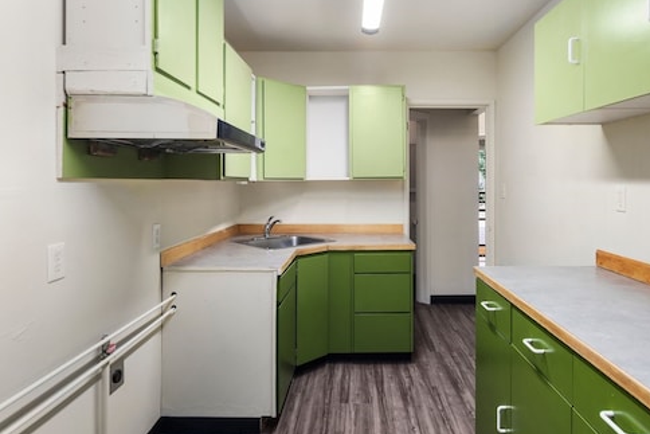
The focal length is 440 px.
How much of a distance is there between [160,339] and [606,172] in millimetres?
2392

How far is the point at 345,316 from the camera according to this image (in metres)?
3.23

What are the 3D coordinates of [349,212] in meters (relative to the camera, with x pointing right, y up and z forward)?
(0.23, 0.03, 3.92)

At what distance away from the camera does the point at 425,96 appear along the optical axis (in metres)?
3.85

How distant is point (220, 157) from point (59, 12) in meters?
1.07

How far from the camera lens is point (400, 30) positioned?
3360mm

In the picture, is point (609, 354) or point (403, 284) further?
point (403, 284)

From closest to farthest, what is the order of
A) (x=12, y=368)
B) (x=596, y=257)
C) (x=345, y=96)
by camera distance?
(x=12, y=368) → (x=596, y=257) → (x=345, y=96)

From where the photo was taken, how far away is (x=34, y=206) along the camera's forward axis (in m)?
1.41

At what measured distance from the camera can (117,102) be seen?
1.54 m

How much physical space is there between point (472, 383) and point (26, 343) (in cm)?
245

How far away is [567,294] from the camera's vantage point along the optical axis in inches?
59.0

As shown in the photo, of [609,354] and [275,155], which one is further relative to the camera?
[275,155]

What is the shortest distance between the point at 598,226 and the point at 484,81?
2092 millimetres

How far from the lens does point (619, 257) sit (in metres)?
1.89

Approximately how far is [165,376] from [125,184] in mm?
1044

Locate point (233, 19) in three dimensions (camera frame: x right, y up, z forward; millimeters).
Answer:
(-644, 1399, 3252)

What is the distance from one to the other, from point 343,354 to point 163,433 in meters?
1.36

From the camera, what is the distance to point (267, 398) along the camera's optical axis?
7.61 feet

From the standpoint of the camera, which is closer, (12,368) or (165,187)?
(12,368)

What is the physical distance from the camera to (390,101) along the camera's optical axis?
11.4ft

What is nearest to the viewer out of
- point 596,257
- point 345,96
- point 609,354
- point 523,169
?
point 609,354

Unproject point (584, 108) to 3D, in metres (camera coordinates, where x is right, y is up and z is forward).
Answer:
(0.98, 0.41, 1.62)
